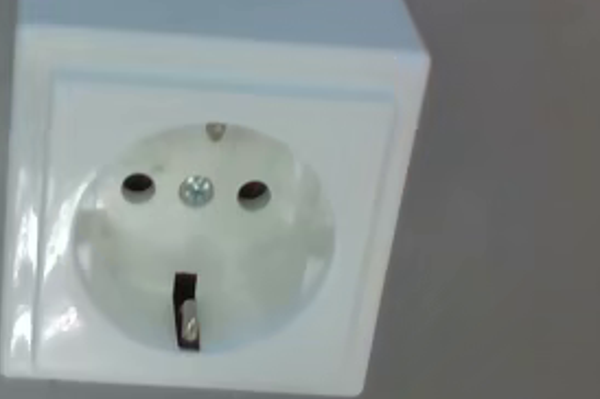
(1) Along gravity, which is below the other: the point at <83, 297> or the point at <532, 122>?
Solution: the point at <532, 122>
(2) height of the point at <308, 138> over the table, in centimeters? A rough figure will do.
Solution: about 5 cm
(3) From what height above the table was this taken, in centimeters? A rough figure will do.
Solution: about 23 cm
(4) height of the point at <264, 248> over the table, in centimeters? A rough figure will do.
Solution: about 4 cm
